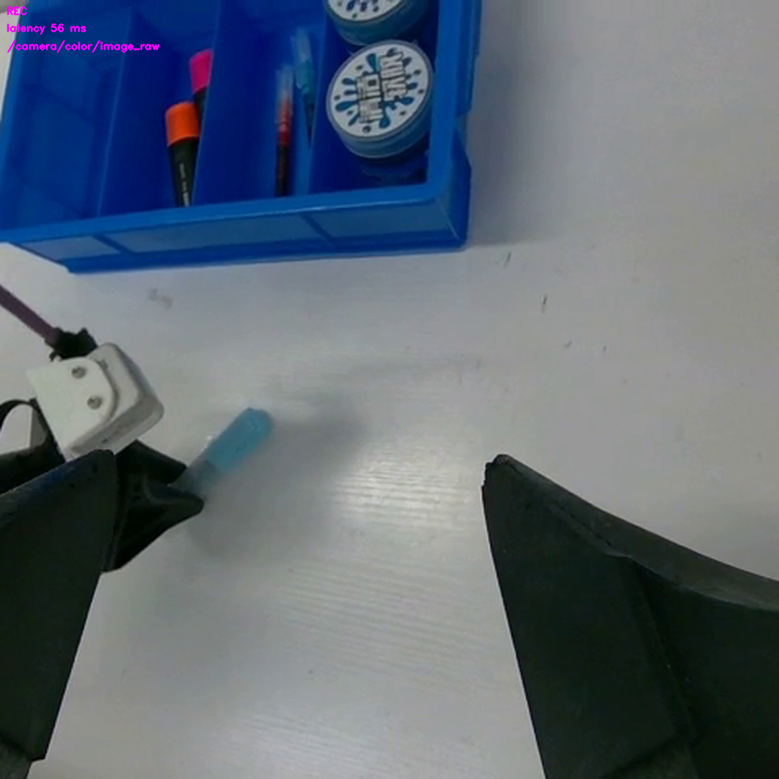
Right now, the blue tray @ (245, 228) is 10.9 inches from the gripper tips.
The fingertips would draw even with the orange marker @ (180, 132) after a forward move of 14.9 inches.
